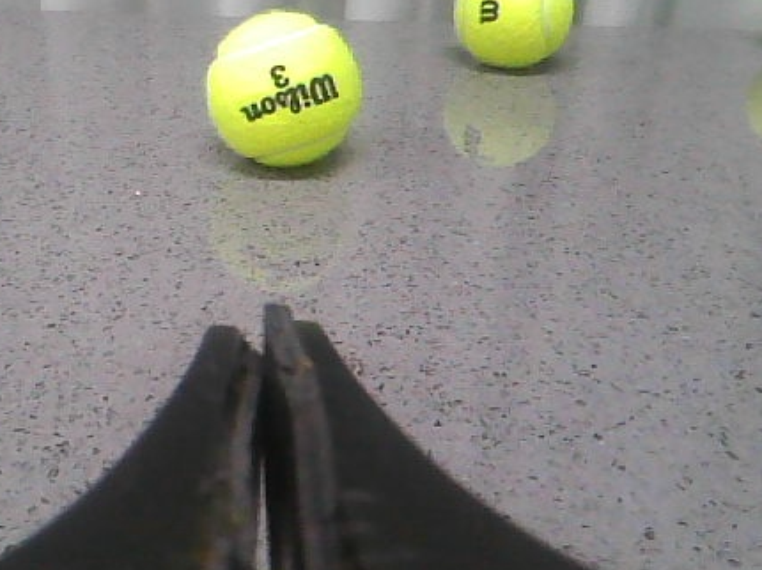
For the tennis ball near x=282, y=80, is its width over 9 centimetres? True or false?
False.
